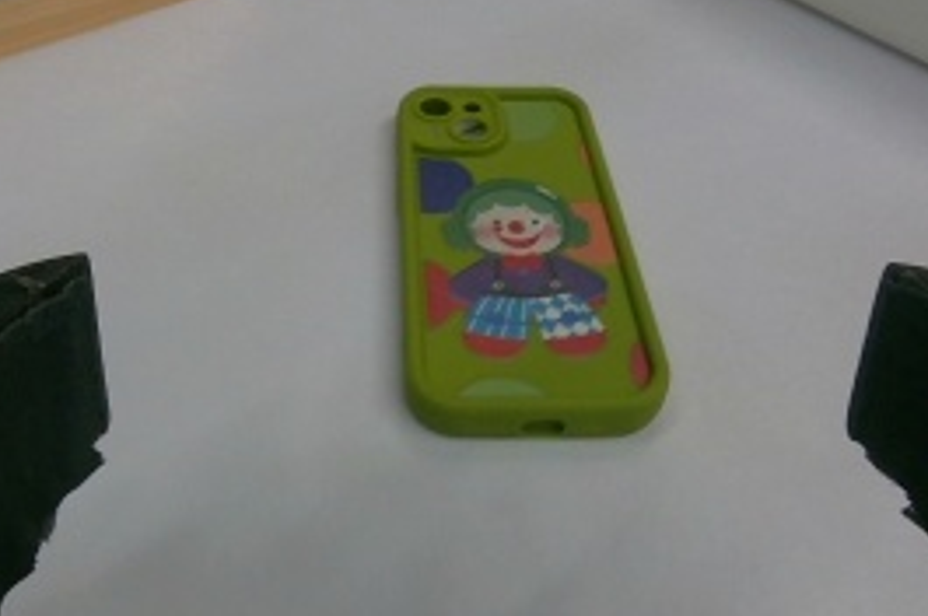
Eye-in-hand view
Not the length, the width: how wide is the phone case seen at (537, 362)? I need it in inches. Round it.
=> approx. 3 inches
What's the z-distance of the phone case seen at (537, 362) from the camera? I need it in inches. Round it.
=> approx. 9 inches
